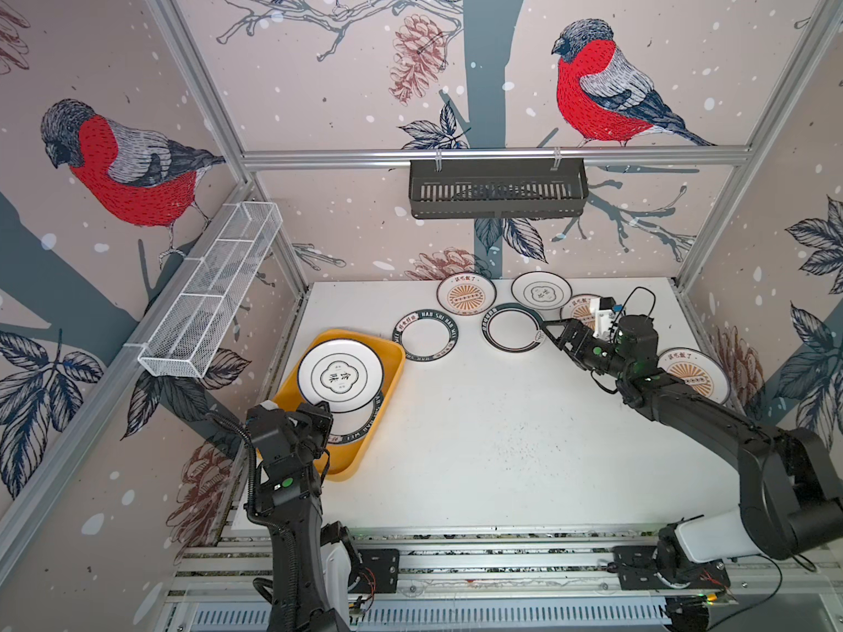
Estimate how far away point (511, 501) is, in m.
0.835
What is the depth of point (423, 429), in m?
0.931
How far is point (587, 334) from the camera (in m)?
0.765
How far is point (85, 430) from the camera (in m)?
0.546
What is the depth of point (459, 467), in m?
0.873
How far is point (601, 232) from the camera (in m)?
1.143
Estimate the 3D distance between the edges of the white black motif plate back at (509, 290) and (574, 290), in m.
0.194
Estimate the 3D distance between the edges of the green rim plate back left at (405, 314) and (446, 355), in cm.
17.2
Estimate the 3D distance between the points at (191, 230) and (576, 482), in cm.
97.6
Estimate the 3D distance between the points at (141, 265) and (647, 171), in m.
1.089
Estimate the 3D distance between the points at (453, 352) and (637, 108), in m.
0.719
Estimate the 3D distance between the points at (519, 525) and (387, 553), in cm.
26.2
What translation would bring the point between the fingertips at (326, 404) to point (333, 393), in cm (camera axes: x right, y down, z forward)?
0.8, -1.8, 2.1
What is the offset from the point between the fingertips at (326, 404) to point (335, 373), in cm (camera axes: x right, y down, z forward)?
0.5, -5.7, 4.2
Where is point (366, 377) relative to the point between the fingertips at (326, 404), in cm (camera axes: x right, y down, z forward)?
7.0, -4.6, 5.8
